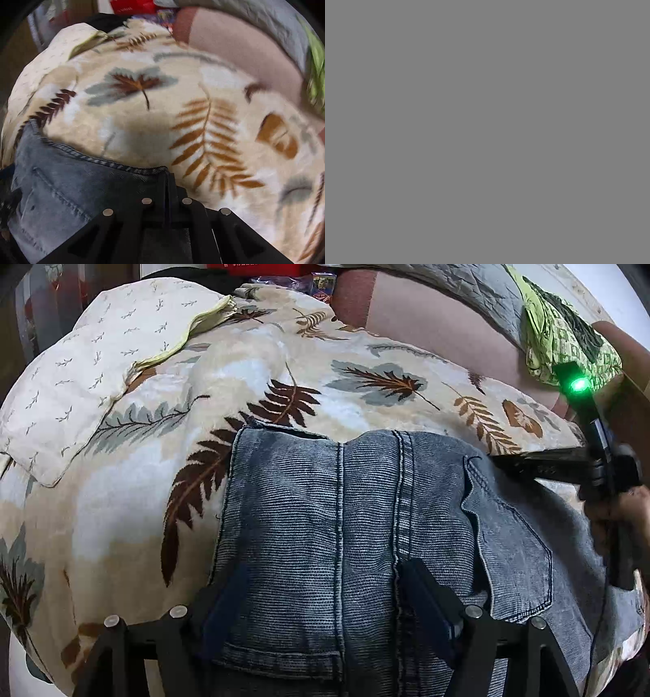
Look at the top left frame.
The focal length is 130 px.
Q1. What is the depth value of pixel (165, 80)?
A1. 205 mm.

Q2. The jeans at (71, 182) is it farther from camera than pixel (121, 48)? (yes/no)
A2. No.

Q3. Work out how far pixel (221, 173) is from the camera's viewpoint.
A3. 139 mm.

Q4. Which one's nearer, pixel (174, 222) or pixel (83, 199)?
A4. Pixel (174, 222).

Q5. Pixel (85, 201) from the jeans at (71, 182), distance?
A5. 30 mm.

Q6. Given 60 mm, is pixel (85, 201) nearer the camera than that? (yes/no)
A6. No.

Q7. Q: distance between pixel (221, 173) and pixel (121, 48)?
A7. 379 mm.

